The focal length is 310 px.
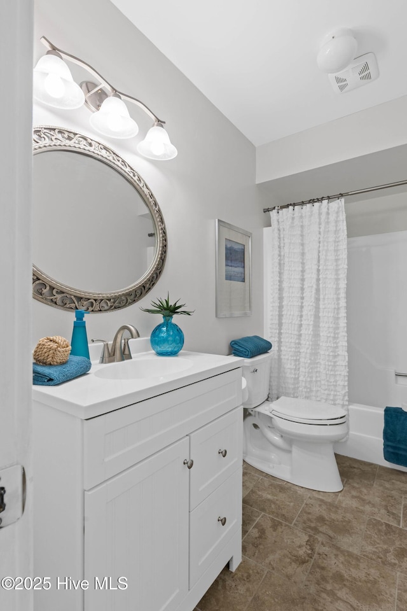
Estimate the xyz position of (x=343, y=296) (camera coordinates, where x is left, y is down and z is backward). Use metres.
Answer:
(-1.03, -0.07, -2.28)

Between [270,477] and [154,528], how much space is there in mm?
1338

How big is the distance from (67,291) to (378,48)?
1.97 m

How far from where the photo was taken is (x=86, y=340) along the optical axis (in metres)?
1.17

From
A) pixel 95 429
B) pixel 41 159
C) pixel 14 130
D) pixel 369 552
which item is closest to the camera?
pixel 14 130

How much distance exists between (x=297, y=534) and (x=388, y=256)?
2.15 m

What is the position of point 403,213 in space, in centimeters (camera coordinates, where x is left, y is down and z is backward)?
(-168, -77, -259)

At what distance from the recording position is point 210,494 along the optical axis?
1.14m

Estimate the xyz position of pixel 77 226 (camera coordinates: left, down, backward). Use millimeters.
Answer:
(519, -324, -1278)

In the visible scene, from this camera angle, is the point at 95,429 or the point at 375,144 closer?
the point at 95,429

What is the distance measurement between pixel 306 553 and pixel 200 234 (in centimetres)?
171

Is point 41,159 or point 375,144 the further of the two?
point 375,144

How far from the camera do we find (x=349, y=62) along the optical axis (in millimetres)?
1616

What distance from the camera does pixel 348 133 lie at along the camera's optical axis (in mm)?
2154

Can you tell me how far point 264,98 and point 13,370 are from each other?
2257 mm

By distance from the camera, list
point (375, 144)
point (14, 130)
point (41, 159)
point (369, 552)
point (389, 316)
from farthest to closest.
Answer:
point (389, 316) → point (375, 144) → point (369, 552) → point (41, 159) → point (14, 130)

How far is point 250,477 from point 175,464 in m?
1.28

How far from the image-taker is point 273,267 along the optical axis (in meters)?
2.57

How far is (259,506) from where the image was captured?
172 cm

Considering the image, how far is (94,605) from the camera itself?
0.75m

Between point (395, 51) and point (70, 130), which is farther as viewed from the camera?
point (395, 51)

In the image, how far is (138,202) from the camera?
4.96 ft

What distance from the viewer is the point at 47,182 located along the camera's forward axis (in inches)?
46.3
